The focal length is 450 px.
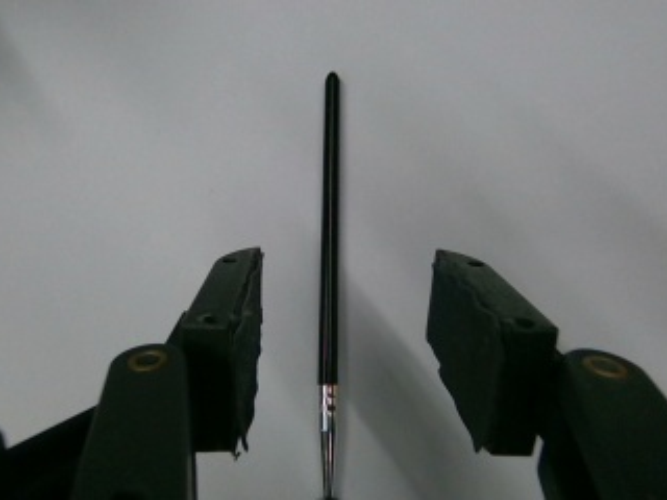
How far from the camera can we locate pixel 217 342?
0.225 feet

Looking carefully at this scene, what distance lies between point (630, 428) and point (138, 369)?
6.4cm

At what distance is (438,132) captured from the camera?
0.164 meters

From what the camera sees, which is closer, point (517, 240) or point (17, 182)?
point (517, 240)

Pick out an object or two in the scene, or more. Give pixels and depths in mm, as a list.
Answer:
- brush (330, 240): 150 mm

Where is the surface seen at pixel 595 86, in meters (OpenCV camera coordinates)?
(0.092, -0.058, 0.165)

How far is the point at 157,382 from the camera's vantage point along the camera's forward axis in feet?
0.198

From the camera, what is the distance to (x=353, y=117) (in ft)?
0.554

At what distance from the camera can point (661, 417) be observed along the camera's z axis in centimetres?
6.0

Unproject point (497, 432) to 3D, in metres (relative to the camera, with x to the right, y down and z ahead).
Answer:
(0.026, 0.030, 0.075)

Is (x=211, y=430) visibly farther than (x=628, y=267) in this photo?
No

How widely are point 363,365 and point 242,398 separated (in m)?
0.068

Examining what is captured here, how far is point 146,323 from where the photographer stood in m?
0.147

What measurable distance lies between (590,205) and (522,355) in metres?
0.099

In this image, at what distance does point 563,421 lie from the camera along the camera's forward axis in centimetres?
6.5

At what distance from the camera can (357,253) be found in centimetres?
15.0

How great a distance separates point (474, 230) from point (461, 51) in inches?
2.92

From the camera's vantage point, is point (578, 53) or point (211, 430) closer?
point (211, 430)
